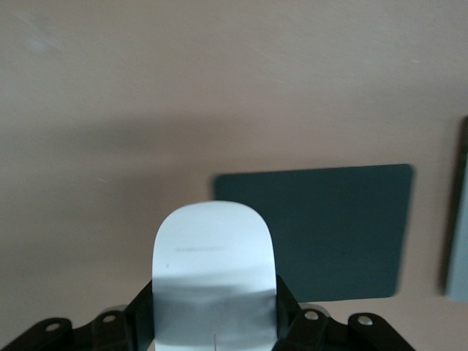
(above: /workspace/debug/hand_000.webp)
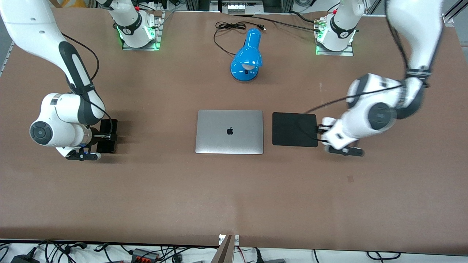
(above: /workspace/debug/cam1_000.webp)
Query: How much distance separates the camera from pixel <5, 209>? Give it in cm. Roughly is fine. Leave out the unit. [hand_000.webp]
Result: 29
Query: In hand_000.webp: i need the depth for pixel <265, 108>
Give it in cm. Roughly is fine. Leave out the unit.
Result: 26
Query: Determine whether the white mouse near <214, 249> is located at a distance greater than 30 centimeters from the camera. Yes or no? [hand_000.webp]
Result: no
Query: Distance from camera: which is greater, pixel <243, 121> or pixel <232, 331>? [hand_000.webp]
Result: pixel <243, 121>
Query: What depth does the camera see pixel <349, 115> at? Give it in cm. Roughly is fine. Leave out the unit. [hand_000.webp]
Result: 26
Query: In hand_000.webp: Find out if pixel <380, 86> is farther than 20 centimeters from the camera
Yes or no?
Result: yes
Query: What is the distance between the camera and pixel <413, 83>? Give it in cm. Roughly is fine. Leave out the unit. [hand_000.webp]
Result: 25
